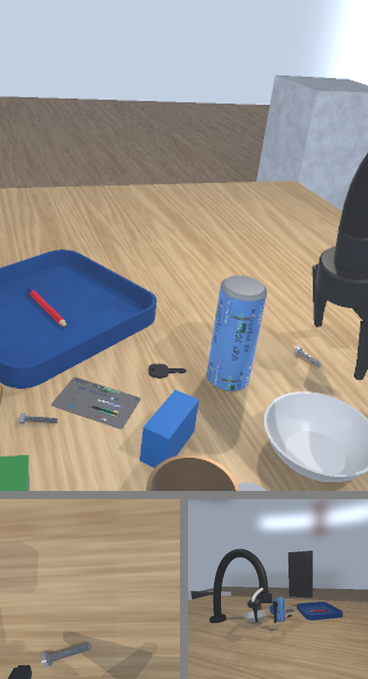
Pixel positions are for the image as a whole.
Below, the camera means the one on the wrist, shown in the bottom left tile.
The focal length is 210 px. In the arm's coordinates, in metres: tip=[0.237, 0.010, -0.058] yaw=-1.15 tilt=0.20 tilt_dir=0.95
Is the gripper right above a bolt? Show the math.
Bolt: at (50, 657)
Going straight down, the gripper lands at: (108, 635)
Error right in the image ≈ -0.044 m
Error up in the image ≈ -0.018 m
Image right, in the arm's axes = (cos(yaw), sin(yaw)) = (cos(-1.15), sin(-1.15)) = (0.408, -0.913)
Image up, in the arm's axes = (-sin(yaw), cos(yaw)) = (0.913, 0.408)
Move = error right · image right + error up · image up = -0.044 · (0.408, -0.913) + (-0.018) · (0.913, 0.408) = (-0.034, 0.033) m
New position = tip + move = (0.237, 0.010) + (-0.034, 0.033) = (0.203, 0.043) m
Length of the move = √((-0.034)² + 0.033²) = 0.047 m
Lined up (within 0.02 m)? 0.047 ≥ 0.02, so no
